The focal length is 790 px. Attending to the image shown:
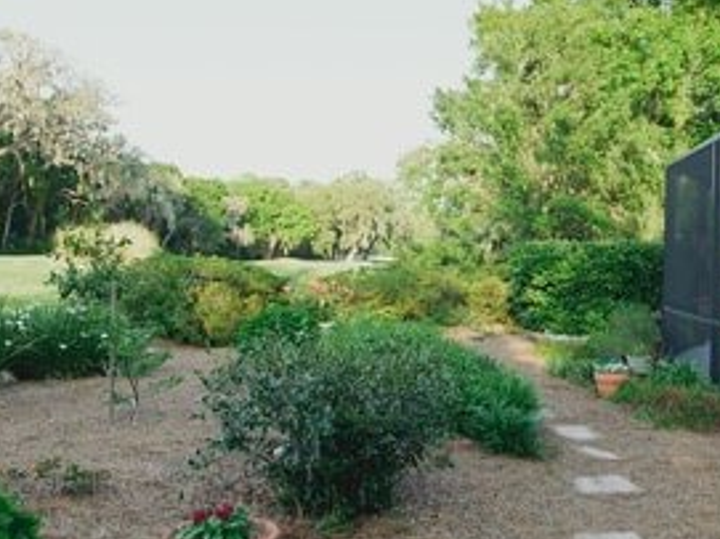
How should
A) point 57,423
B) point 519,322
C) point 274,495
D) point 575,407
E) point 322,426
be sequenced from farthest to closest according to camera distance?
point 519,322 → point 575,407 → point 57,423 → point 274,495 → point 322,426

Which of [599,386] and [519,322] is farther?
[519,322]

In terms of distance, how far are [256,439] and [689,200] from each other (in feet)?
21.5

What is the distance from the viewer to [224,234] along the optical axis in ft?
108

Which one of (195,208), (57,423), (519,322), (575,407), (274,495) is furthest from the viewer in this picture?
(195,208)

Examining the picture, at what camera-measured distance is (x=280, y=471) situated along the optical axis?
3977 mm

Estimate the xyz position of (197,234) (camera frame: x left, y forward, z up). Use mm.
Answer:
(6028, 31223, 1382)

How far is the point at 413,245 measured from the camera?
59.6ft

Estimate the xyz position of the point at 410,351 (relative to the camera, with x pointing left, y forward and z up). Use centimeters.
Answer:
(-30, 440, -45)

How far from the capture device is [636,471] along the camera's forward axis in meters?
5.17

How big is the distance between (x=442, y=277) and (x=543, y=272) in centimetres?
163

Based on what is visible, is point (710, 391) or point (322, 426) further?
point (710, 391)

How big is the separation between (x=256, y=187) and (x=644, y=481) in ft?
105

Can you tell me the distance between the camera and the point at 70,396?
23.0 feet

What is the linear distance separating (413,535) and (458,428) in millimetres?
1943

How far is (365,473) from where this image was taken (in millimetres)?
3978

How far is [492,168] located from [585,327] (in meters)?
5.41

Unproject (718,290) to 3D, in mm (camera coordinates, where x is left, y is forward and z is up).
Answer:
(-3504, 7305, -208)

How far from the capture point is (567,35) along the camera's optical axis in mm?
15284

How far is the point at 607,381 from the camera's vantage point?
25.5 ft

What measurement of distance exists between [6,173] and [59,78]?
5886 millimetres

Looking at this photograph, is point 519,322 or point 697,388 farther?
point 519,322

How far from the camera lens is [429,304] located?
487 inches
